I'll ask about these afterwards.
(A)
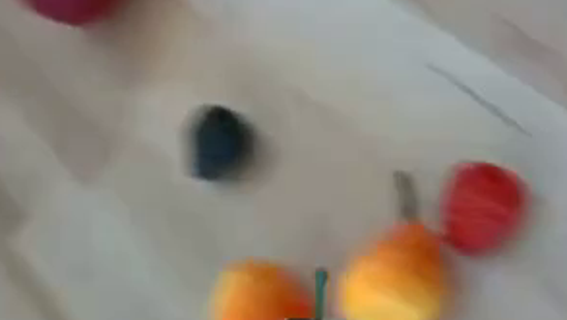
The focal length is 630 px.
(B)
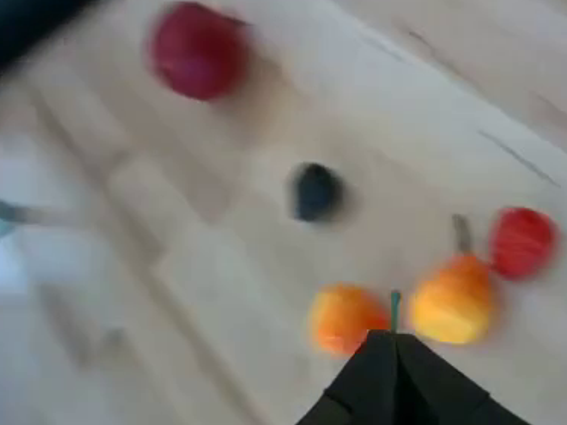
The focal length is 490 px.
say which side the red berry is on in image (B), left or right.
right

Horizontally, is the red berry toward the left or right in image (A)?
right

